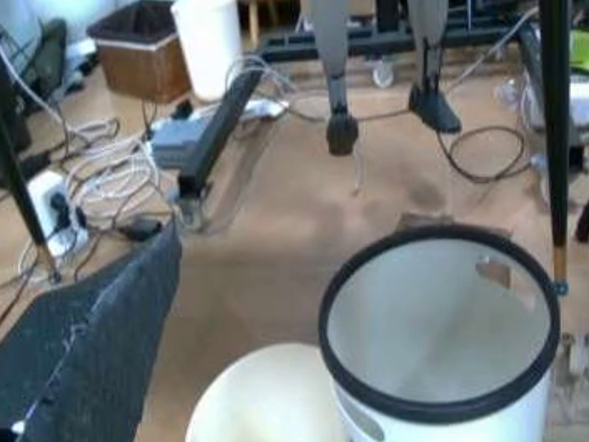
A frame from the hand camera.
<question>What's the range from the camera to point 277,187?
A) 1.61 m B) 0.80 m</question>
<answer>A</answer>
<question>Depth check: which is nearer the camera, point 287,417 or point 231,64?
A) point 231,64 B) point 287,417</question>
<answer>B</answer>
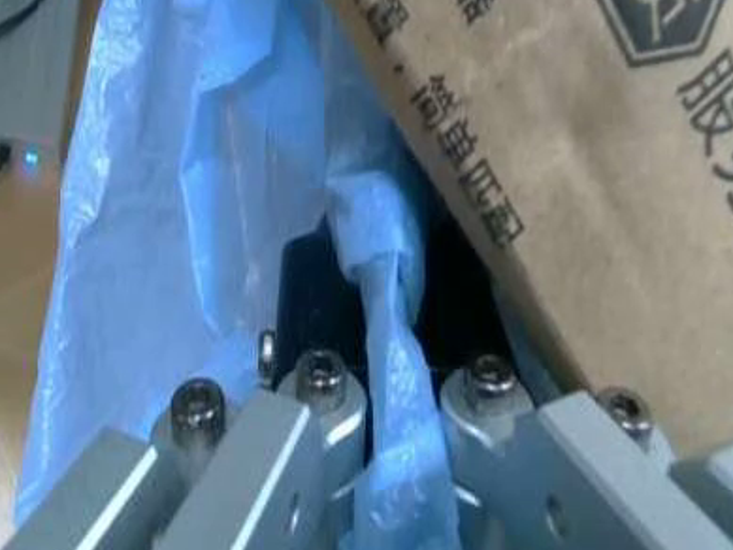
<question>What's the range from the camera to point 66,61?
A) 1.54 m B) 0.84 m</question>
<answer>B</answer>
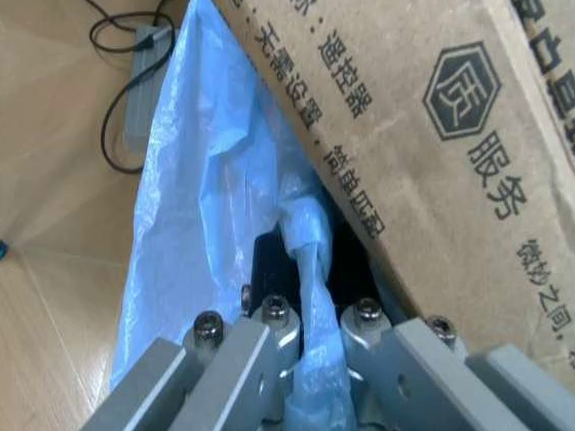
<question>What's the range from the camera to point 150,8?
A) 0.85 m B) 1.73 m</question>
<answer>A</answer>
